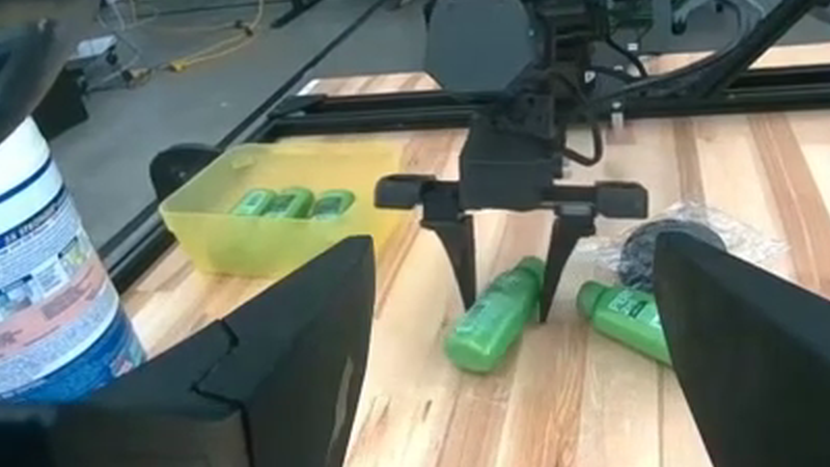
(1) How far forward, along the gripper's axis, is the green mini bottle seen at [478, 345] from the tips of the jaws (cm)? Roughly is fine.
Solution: About 26 centimetres along the axis.
